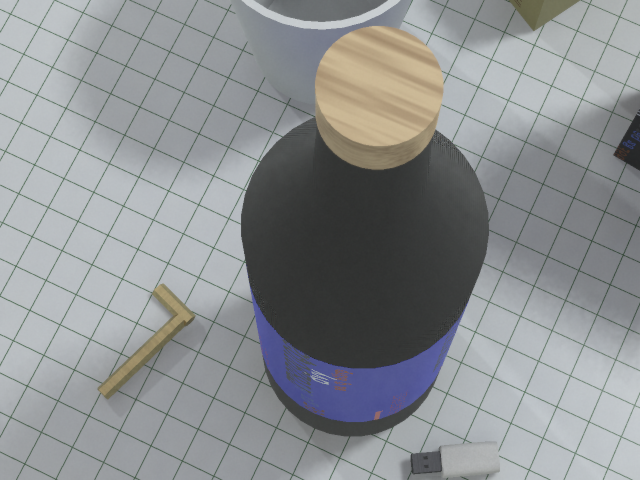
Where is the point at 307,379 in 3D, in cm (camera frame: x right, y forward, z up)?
(-0.4, 53.3, -4.9)

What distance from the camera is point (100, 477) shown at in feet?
2.065

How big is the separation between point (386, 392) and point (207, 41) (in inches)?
8.48

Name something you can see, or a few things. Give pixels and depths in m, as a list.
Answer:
- bottle (363, 239): 0.416 m

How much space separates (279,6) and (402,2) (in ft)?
0.397

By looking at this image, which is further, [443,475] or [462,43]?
[462,43]

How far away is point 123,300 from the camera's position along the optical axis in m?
0.650

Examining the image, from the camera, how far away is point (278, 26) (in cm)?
56.9

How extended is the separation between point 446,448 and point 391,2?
0.606 feet

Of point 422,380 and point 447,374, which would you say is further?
point 447,374

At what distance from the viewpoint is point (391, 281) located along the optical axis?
43.2 cm

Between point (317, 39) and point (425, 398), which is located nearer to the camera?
point (317, 39)

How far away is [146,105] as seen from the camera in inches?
26.53

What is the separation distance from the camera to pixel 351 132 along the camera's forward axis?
1.153 ft

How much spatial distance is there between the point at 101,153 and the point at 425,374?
200mm

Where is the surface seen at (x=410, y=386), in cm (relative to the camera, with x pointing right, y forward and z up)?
(3.3, 55.0, -5.3)

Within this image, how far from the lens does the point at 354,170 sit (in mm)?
373

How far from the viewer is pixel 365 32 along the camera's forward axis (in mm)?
358
